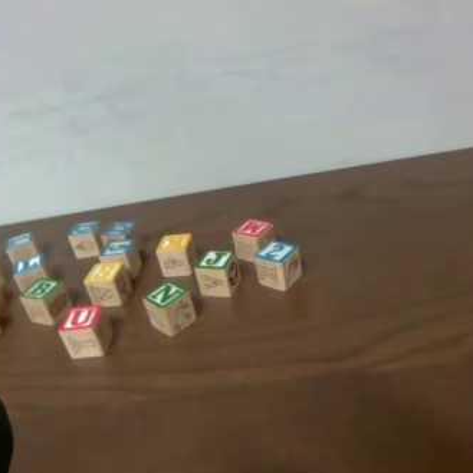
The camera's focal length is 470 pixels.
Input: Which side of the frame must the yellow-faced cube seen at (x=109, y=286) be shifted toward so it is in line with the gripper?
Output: right
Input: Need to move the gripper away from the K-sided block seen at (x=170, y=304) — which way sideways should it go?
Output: right
